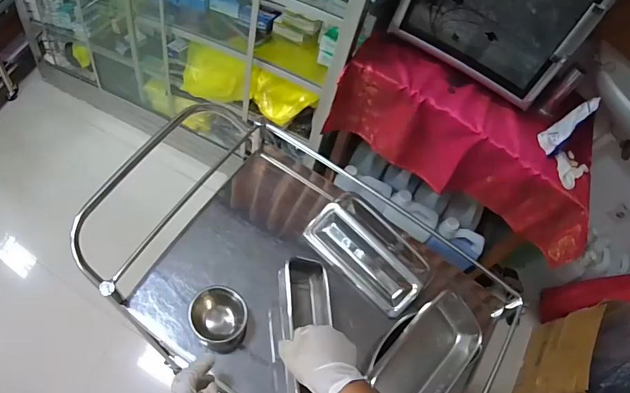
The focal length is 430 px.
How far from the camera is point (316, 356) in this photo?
1.523 feet

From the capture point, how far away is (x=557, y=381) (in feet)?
3.791

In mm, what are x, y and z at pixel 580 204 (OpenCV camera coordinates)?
(670, -9, 930)

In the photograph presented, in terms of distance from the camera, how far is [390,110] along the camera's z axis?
3.459 ft

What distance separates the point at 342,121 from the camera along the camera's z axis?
3.855 ft

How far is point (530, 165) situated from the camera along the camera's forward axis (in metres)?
0.958

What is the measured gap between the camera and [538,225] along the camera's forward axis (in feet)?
3.521

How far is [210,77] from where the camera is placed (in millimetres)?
1357

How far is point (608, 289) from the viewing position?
145.0 cm

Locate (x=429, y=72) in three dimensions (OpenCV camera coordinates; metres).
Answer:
(0.285, -0.328, 1.034)

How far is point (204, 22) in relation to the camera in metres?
1.379

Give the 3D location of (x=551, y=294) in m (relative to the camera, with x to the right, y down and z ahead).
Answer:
(0.967, 0.366, 1.510)
